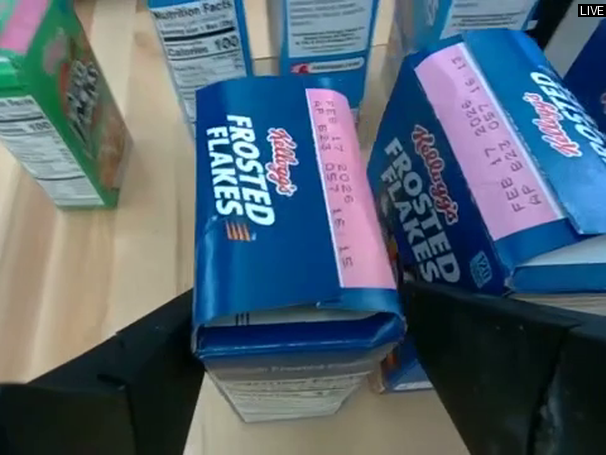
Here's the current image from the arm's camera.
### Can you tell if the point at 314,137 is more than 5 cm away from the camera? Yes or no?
yes

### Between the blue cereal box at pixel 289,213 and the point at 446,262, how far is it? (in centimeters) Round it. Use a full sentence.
Taking depth into account, the point at 446,262 and the blue cereal box at pixel 289,213 are 4 cm apart.

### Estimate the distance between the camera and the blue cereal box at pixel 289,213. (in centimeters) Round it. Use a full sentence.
Looking through the camera, the blue cereal box at pixel 289,213 is about 8 cm away.

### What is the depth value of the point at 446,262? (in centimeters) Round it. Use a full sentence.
The z-distance from the camera to the point at 446,262 is 10 cm.

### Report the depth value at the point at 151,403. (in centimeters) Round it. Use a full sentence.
Looking through the camera, the point at 151,403 is about 7 cm away.

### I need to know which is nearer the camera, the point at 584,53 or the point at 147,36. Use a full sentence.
Between the point at 584,53 and the point at 147,36, the lens is nearest to the point at 584,53.

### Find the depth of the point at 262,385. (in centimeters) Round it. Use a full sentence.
From the lens, the point at 262,385 is about 11 cm away.

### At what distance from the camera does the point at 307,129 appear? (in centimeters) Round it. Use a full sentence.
The point at 307,129 is at a depth of 9 cm.

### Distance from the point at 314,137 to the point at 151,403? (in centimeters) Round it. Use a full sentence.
The point at 151,403 and the point at 314,137 are 6 cm apart.

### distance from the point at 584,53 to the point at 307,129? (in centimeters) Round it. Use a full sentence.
The straight-line distance between the point at 584,53 and the point at 307,129 is 10 cm.

